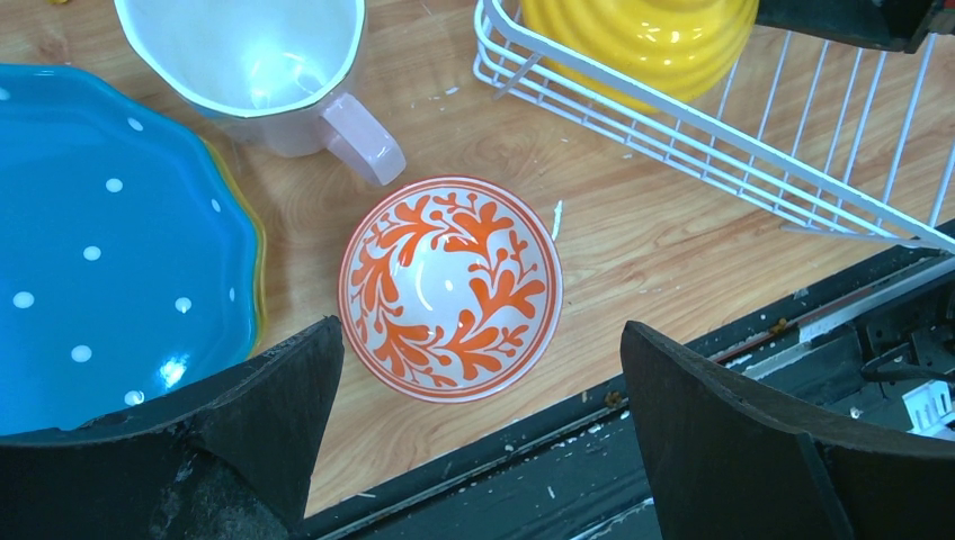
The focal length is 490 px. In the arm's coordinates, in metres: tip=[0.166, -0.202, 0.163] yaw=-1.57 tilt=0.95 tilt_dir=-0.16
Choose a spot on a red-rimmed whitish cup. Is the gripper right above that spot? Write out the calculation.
Red-rimmed whitish cup: pixel (448, 280)
Where the gripper would land: (428, 313)
Offset right in the image ≈ 0.012 m
Offset up in the image ≈ 0.020 m
Image right, in the arm's axes = (cos(yaw), sin(yaw)) = (cos(-1.57), sin(-1.57)) = (0.001, -1.000)
Image up, in the arm's axes = (-sin(yaw), cos(yaw)) = (1.000, 0.001)
Move = offset right × image right + offset up × image up = 0.012 × (0.001, -1.000) + 0.020 × (1.000, 0.001) = (0.020, -0.012) m
New position = tip + move = (0.166, -0.202) + (0.020, -0.012) = (0.186, -0.214) m
Distance to move = √(0.020² + (-0.012)²) = 0.023 m
Lined up (within 0.02 m)? 0.023 ≥ 0.02, so no
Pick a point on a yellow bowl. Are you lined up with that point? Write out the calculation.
Yellow bowl: pixel (671, 42)
Where the gripper would land: (428, 313)
Offset right in the image ≈ 0.101 m
Offset up in the image ≈ 0.132 m
Image right, in the arm's axes = (cos(yaw), sin(yaw)) = (cos(-1.57), sin(-1.57)) = (0.001, -1.000)
Image up, in the arm's axes = (-sin(yaw), cos(yaw)) = (1.000, 0.001)
Move = offset right × image right + offset up × image up = 0.101 × (0.001, -1.000) + 0.132 × (1.000, 0.001) = (0.132, -0.101) m
New position = tip + move = (0.166, -0.202) + (0.132, -0.101) = (0.298, -0.303) m
Distance to move = √(0.132² + (-0.101)²) = 0.166 m
Lined up (within 0.02 m)? 0.166 ≥ 0.02, so no
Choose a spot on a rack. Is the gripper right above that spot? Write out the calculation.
Rack: pixel (876, 207)
Where the gripper would land: (428, 313)
Offset right in the image ≈ 0.216 m
Offset up in the image ≈ 0.059 m
Image right, in the arm's axes = (cos(yaw), sin(yaw)) = (cos(-1.57), sin(-1.57)) = (0.001, -1.000)
Image up, in the arm's axes = (-sin(yaw), cos(yaw)) = (1.000, 0.001)
Move = offset right × image right + offset up × image up = 0.216 × (0.001, -1.000) + 0.059 × (1.000, 0.001) = (0.059, -0.216) m
New position = tip + move = (0.166, -0.202) + (0.059, -0.216) = (0.225, -0.418) m
Distance to move = √(0.059² + (-0.216)²) = 0.224 m
Lined up (within 0.02 m)? 0.224 ≥ 0.02, so no
